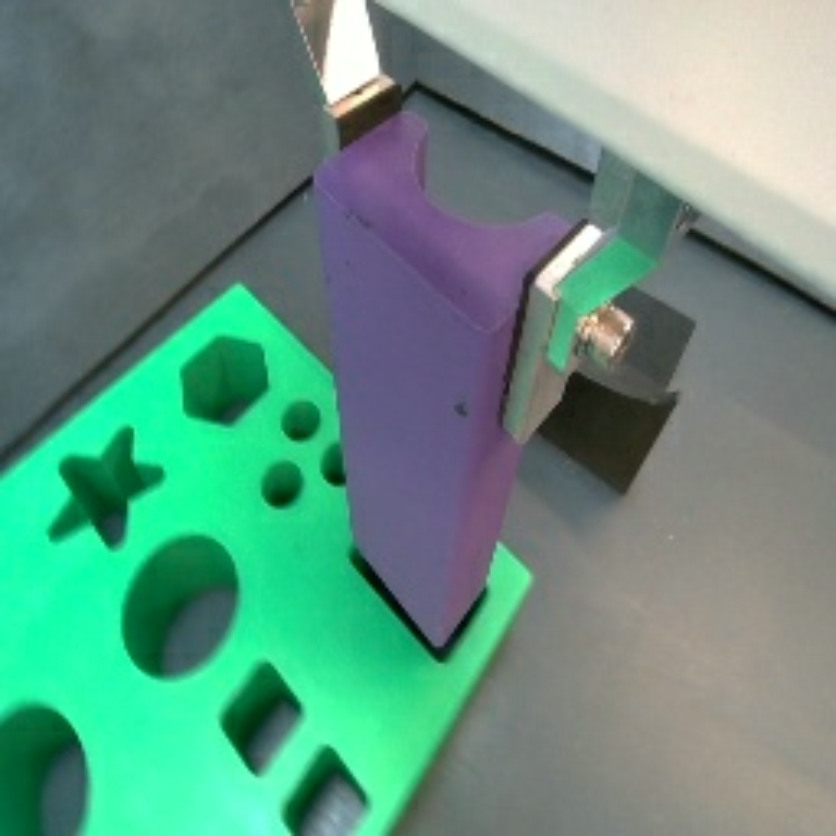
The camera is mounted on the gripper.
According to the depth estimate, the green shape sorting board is 28.2 centimetres from the camera.
